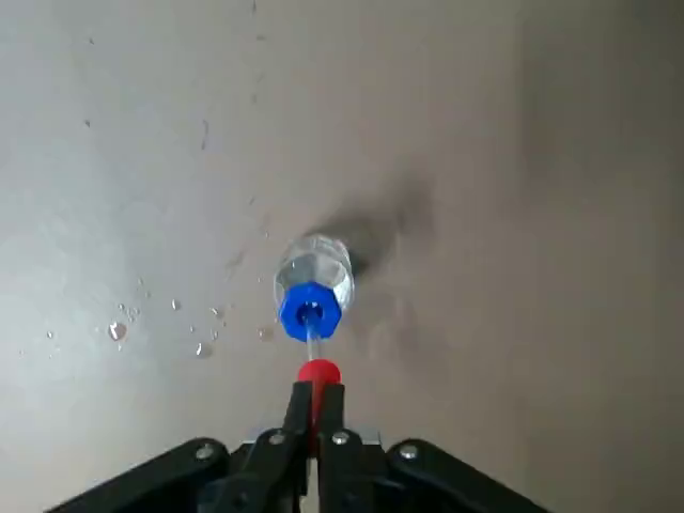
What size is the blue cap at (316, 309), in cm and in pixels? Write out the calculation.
Real span ≈ 3.4 cm
Endpoints: (280, 319), (338, 304)
Span in pixels = √((338 − 280)² + (319 − 304)²) = 60 px
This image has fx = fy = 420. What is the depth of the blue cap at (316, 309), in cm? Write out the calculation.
Distance = focal length × real span ÷ span in pixels = 420 × 3.4 ÷ 60 = 23.8 cm
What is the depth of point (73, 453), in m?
0.377
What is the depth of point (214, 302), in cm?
34.5
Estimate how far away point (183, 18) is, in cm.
28.8
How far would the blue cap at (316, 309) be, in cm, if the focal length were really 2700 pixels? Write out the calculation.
Distance = focal length × real span ÷ span in pixels = 2700 × 3.4 ÷ 60 = 153.0 cm
